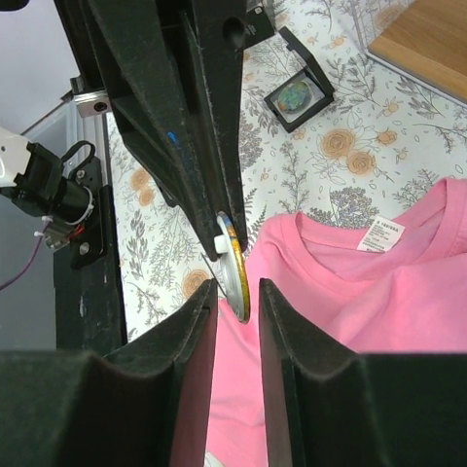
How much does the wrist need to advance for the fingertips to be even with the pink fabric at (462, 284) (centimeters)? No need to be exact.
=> Something like 10 centimeters.
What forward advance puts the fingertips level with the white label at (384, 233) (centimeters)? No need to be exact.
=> Roughly 16 centimeters.
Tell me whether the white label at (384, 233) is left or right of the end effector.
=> The white label at (384, 233)? right.
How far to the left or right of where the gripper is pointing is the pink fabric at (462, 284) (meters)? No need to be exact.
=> For the pink fabric at (462, 284): 0.19 meters to the right.
